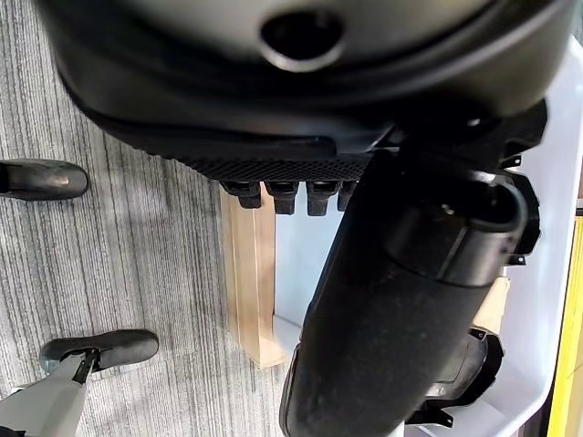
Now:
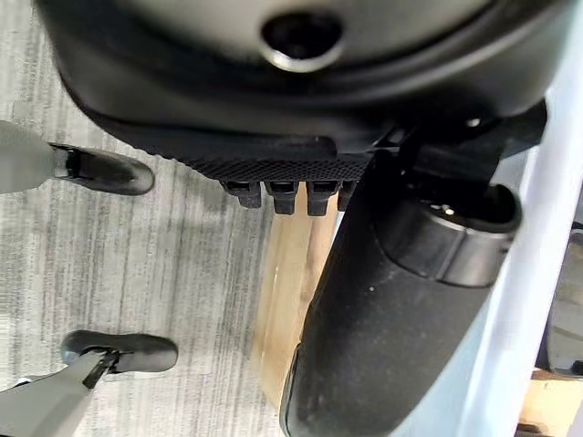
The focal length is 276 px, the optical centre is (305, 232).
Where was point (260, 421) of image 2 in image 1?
[252, 382]
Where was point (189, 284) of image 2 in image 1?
[152, 274]
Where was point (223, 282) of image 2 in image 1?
[185, 265]
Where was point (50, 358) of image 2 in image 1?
[32, 371]
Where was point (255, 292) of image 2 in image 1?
[221, 269]
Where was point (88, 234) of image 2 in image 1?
[36, 245]
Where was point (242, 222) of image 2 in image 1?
[190, 203]
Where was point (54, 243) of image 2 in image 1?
[3, 261]
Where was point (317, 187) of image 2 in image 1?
on the gripper
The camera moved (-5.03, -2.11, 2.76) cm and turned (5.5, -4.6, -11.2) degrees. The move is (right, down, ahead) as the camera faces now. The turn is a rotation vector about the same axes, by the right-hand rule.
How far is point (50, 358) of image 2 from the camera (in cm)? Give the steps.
In image 1: (32, 371)
Lens distortion: small
Without the rotation = (32, 371) rotated by (-5.5, 4.6, 11.2) degrees = (40, 340)
Disparity in y = 340 - 358 = -18 px
Pixels from centre = 340 - 232 = 108 px
Depth = (focal length * move down - pixels from centre * move ahead) / disparity = (276 * (-2.11) - 108 * 2.76) / (-18) = (-582.36 - 298.08) / (-18) = -880.44 / (-18) = 48.9 cm
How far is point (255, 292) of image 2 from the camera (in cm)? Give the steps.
In image 1: (221, 269)
Lens distortion: small
Without the rotation = (221, 269) rotated by (-5.5, 4.6, 11.2) degrees = (235, 280)
Disparity in x = 235 - 255 = -20 px
Pixels from centre = 235 - 305 = -70 px
Depth = (focal length * move right - pixels from centre * move ahead) / disparity = (276 * (-5.03) - (-70) * 2.76) / (-20) = (-1388.28 - (-193.2)) / (-20) = -1195.08 / (-20) = 59.8 cm
